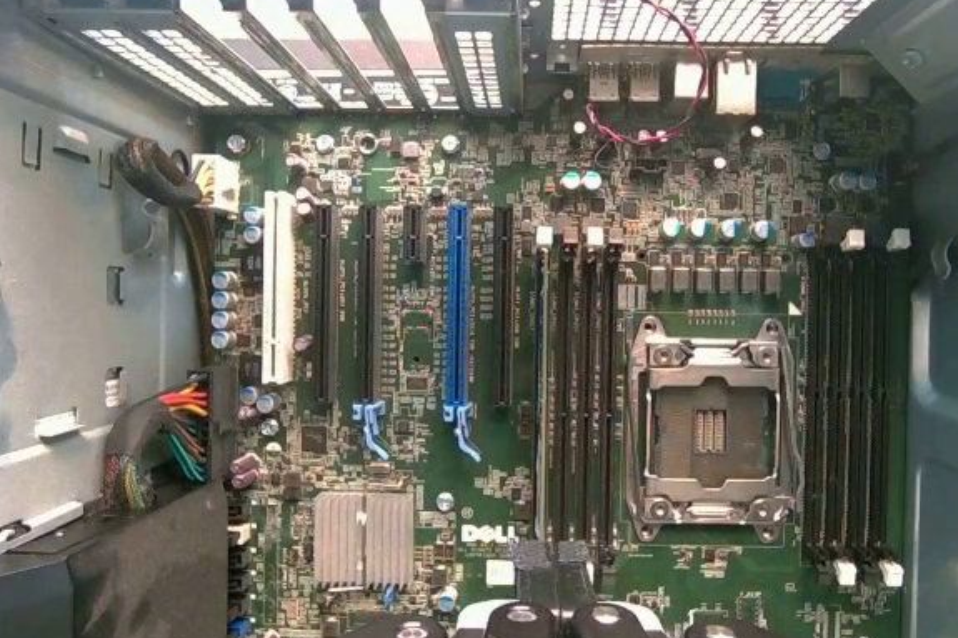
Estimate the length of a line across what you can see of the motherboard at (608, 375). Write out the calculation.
True span ≈ 30.7 cm
Endpoints: (238, 372), (903, 378)
Span in the image = sqrt((903 - 238)^2 + (378 - 372)^2) = 665 px
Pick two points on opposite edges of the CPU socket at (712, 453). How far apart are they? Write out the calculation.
True span ≈ 8.4 cm
Endpoints: (712, 338), (712, 523)
Span in the image = 523 - 338 = 185 px
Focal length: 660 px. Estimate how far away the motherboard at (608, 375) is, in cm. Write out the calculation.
Distance from the camera = focal length * true span / span in the image = 660 * 30.7 / 665 = 30.5 cm
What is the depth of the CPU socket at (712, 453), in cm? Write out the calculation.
Distance from the camera = focal length * true span / span in the image = 660 * 8.4 / 185 = 30.0 cm
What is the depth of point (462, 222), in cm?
29.6
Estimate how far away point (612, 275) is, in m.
0.30
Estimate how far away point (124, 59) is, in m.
0.23
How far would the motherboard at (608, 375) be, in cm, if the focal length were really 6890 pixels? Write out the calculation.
Distance from the camera = focal length * true span / span in the image = 6890 * 30.7 / 665 = 318.1 cm
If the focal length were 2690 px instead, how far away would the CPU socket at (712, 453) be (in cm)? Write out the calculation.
Distance from the camera = focal length * true span / span in the image = 2690 * 8.4 / 185 = 122.1 cm
